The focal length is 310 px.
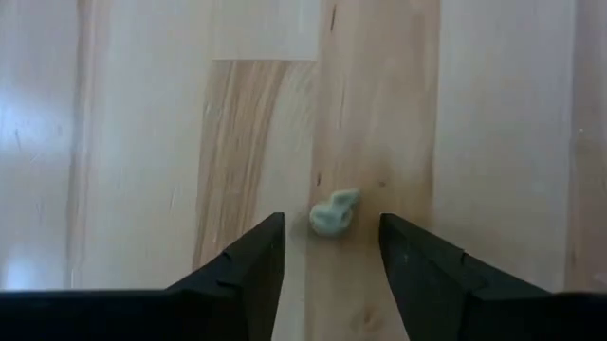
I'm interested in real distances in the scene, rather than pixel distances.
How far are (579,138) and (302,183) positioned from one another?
9.5cm

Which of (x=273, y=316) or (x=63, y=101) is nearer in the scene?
(x=273, y=316)

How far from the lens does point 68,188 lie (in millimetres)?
125

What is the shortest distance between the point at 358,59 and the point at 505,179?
0.066 m

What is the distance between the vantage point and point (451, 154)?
0.106m

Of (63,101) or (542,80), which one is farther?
(63,101)

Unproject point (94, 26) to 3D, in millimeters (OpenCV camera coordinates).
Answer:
(-87, -60, 125)

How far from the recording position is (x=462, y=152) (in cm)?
10.6

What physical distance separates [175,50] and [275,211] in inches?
2.93

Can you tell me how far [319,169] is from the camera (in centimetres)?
11.2

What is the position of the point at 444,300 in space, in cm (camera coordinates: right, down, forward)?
(3.0, 2.8, 6.6)

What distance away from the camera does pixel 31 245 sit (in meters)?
0.126

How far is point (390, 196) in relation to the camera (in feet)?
0.357

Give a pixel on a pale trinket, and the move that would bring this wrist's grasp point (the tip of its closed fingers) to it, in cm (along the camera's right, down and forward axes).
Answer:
(334,211), offset (0.0, -0.6, -0.1)

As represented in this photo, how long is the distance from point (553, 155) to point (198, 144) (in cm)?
12.6

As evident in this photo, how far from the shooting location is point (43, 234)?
0.126 meters

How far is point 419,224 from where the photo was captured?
107mm

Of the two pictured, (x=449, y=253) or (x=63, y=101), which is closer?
(x=449, y=253)
